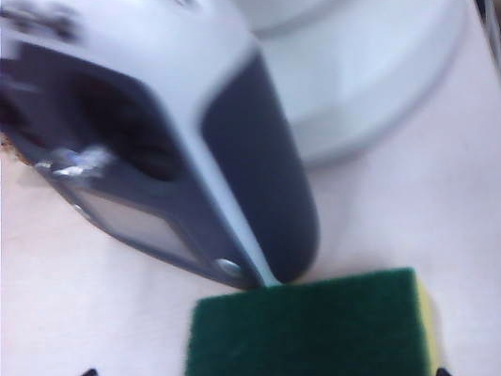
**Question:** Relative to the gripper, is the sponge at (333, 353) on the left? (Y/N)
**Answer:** N

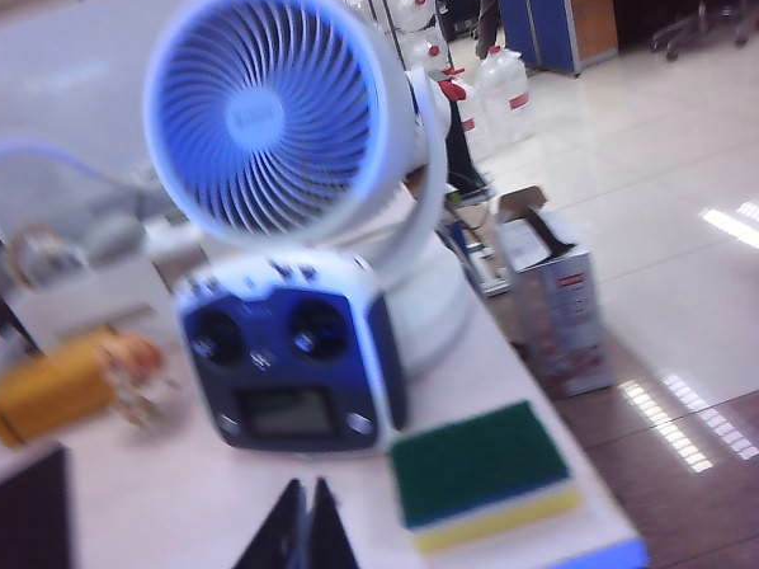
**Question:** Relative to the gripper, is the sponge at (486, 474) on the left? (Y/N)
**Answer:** N

